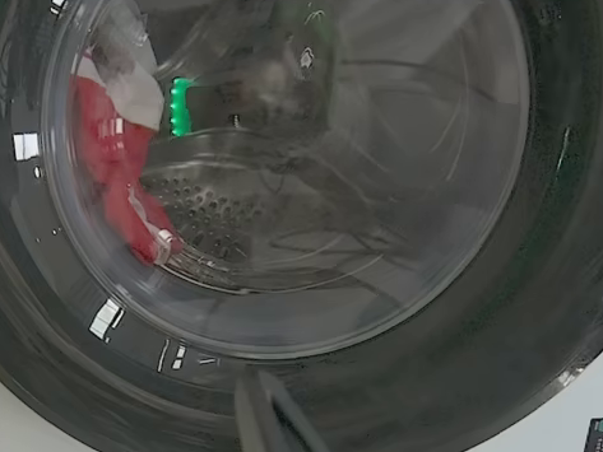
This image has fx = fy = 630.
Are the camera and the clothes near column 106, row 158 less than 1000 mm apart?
Yes
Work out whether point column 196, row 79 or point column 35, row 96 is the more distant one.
Point column 196, row 79.
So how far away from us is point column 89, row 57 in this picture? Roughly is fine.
416 mm.
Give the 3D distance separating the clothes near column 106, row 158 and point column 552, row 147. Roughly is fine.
The distance is about 284 mm.
